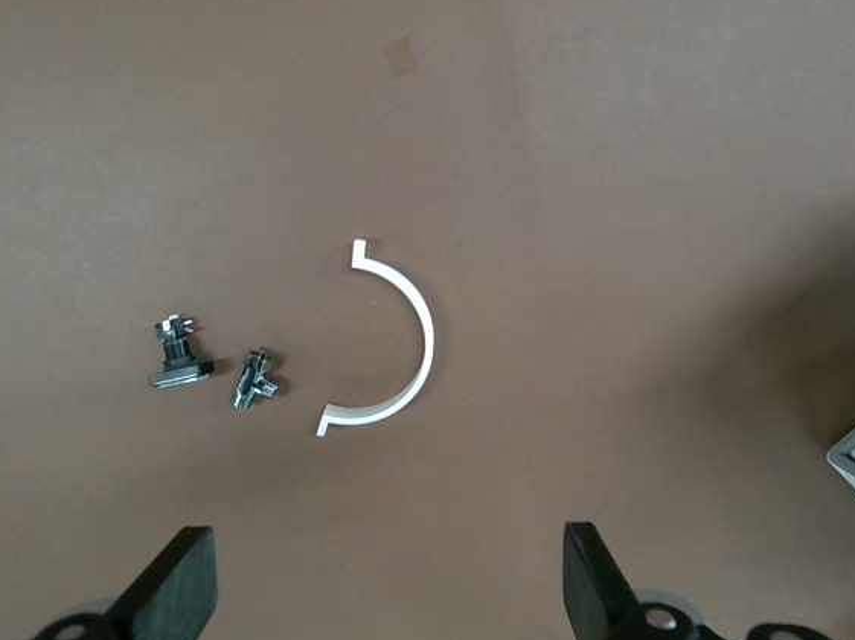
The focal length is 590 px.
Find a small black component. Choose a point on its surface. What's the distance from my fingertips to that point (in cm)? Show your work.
Where the fingertips would meet: pixel (392, 537), depth ≈ 16.4 cm
Small black component: pixel (183, 369), depth ≈ 56.5 cm
Forward = object depth - fingertip depth = 56.5 - 16.4 = 40.1 cm
Right of the fingertips ≈ -22.6 cm
Down from the fingertips ≈ -0.9 cm
Total distance = √(forward² + right² + down²) = √(40.1² + (-22.6)² + (-0.9)²) = 46.0 cm
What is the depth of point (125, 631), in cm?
11.2
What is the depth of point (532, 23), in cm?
51.3
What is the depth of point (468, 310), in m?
0.563
